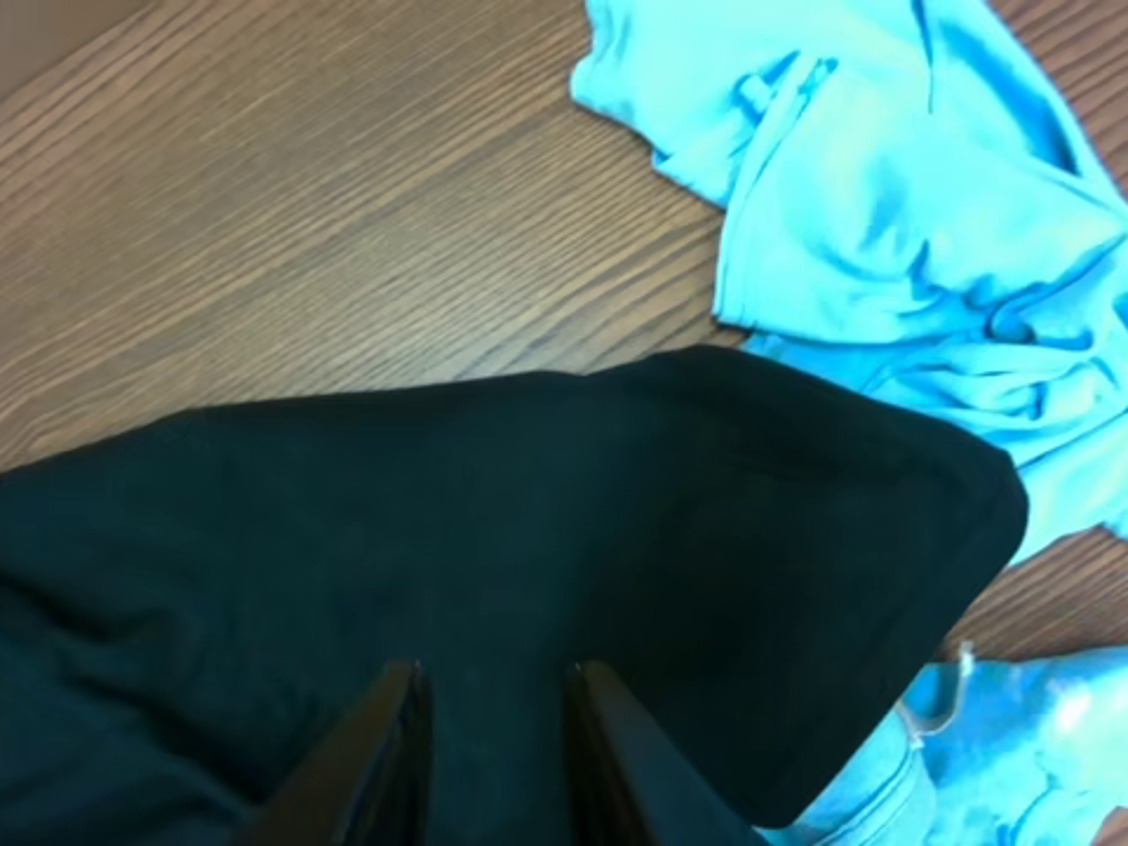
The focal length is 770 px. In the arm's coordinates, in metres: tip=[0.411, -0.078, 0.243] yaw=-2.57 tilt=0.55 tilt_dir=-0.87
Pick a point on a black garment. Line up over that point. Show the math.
Black garment: at (69, 642)
Where the gripper would land: (539, 561)
Gap right in the picture ≈ -0.221 m
Gap up in the picture ≈ -0.042 m
Picture right, in the arm's axes = (cos(yaw), sin(yaw)) = (cos(-2.57), sin(-2.57)) = (-0.841, -0.541)
Picture up, in the arm's axes = (-sin(yaw), cos(yaw)) = (0.541, -0.841)
Move = gap right × picture right + gap up × picture up = -0.221 × (-0.841, -0.541) + (-0.042) × (0.541, -0.841) = (0.163, 0.155) m
New position = tip + move = (0.411, -0.078) + (0.163, 0.155) = (0.574, 0.077) m
Distance to move = √(0.163² + 0.155²) = 0.225 m
Lined up already (within 0.02 m)? 0.225 ≥ 0.02, so no
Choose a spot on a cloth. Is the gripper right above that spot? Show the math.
Cloth: at (948, 271)
Where the gripper would land: (539, 561)
Gap right in the picture ≈ 0.161 m
Gap up in the picture ≈ 0.117 m
Picture right, in the arm's axes = (cos(yaw), sin(yaw)) = (cos(-2.57), sin(-2.57)) = (-0.841, -0.541)
Picture up, in the arm's axes = (-sin(yaw), cos(yaw)) = (0.541, -0.841)
Move = gap right × picture right + gap up × picture up = 0.161 × (-0.841, -0.541) + 0.117 × (0.541, -0.841) = (-0.072, -0.185) m
New position = tip + move = (0.411, -0.078) + (-0.072, -0.185) = (0.339, -0.263) m
Distance to move = √((-0.072)² + (-0.185)²) = 0.199 m
Lined up (within 0.02 m)? 0.199 ≥ 0.02, so no
